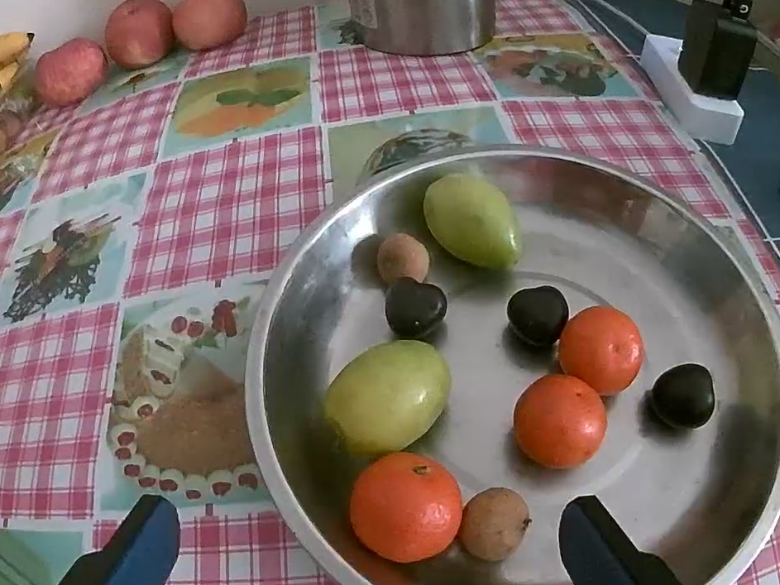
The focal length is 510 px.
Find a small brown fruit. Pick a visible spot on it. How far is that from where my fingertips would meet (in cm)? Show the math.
Where the fingertips would meet: pixel (370, 503), depth: about 12.9 cm
Small brown fruit: pixel (402, 257), depth: about 22.3 cm
Ahead = object depth - fingertip depth = 22.3 - 12.9 = 9.4 cm
Right of the fingertips: about 1.5 cm
Down from the fingertips: about -8.3 cm
Total distance = sqrt(ahead^2 + right^2 + down^2) = sqrt(9.4^2 + 1.5^2 + (-8.3)^2) = 12.6 cm
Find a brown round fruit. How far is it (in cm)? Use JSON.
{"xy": [494, 526], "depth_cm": 16.1}
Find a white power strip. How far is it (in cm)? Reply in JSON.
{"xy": [710, 119], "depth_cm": 25.8}
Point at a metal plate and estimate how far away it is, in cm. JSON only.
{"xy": [701, 496], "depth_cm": 16.7}
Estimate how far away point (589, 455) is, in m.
0.168
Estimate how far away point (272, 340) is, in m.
0.198
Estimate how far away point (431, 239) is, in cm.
24.4
